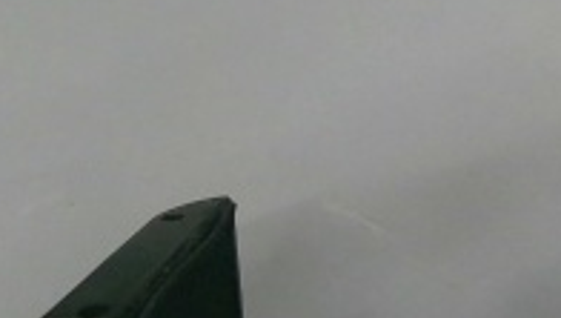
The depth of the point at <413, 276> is 126 millimetres.
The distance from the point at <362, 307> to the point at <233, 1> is 87 millimetres.
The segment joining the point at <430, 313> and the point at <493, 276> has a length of 16 millimetres.
